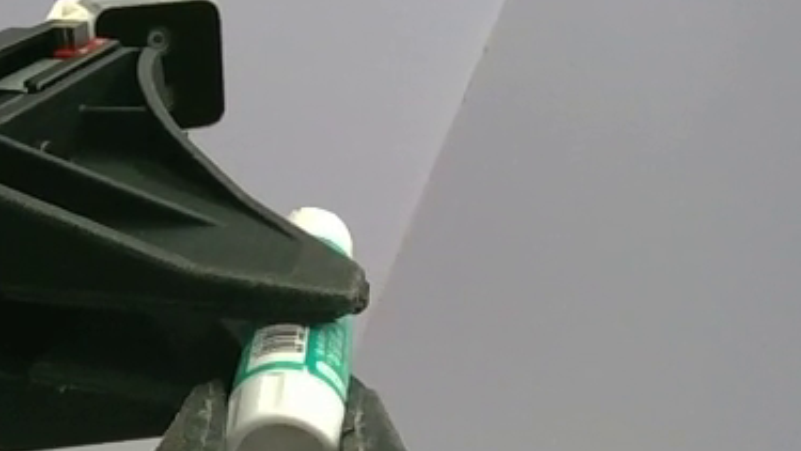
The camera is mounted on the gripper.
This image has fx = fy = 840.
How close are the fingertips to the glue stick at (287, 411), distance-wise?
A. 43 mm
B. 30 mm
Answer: B
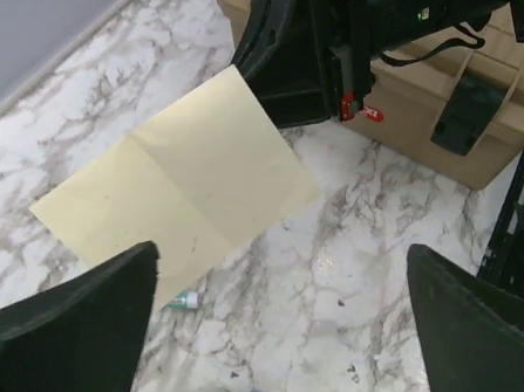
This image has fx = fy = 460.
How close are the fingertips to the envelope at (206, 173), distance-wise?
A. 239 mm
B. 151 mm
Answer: B
